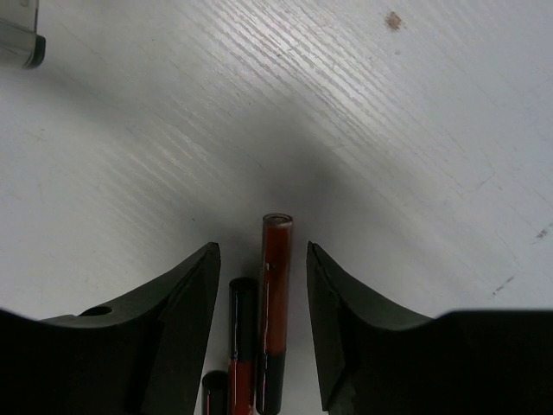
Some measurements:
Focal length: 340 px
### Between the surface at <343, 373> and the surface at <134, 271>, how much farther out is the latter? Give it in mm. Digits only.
91

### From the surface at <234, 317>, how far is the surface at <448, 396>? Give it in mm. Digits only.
129

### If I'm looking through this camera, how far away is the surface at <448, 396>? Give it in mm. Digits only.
35

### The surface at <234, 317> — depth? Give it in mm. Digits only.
155

